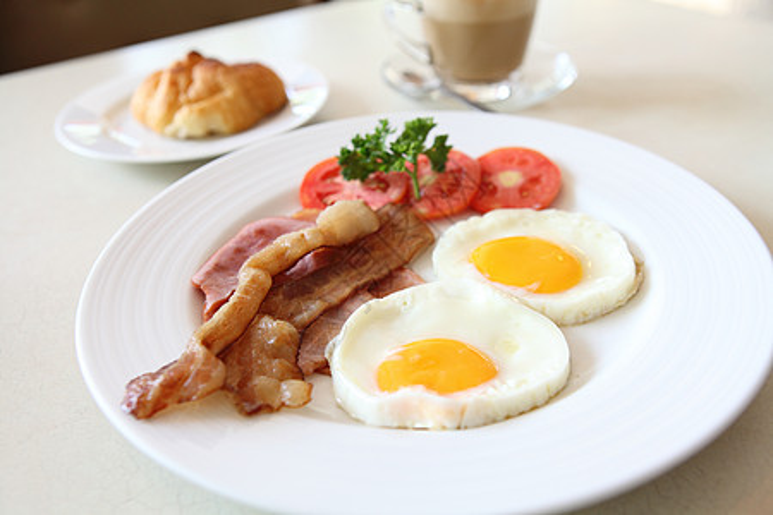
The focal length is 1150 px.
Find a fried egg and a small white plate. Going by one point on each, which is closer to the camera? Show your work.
Fried egg: at (445, 357), depth ≈ 48.6 cm
Small white plate: at (141, 145), depth ≈ 67.0 cm
Comparison: 48.6 < 67.0
Closer to the camera: fried egg
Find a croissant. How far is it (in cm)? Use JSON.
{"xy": [206, 96], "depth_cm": 67.5}
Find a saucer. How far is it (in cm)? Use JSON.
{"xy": [523, 83], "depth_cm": 72.8}
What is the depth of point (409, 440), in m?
0.456
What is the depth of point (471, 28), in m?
0.684
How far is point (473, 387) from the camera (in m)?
0.476
